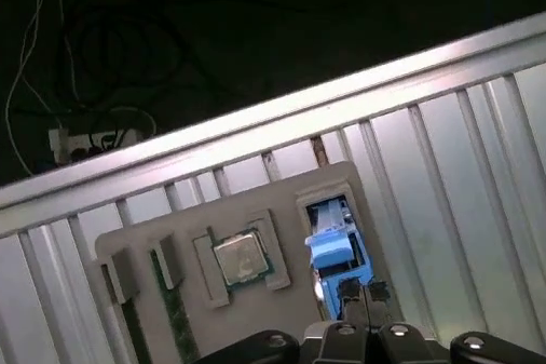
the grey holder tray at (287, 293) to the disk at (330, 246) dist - 17.1 cm
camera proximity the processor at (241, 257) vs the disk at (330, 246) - The disk
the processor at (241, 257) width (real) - 3.4 cm
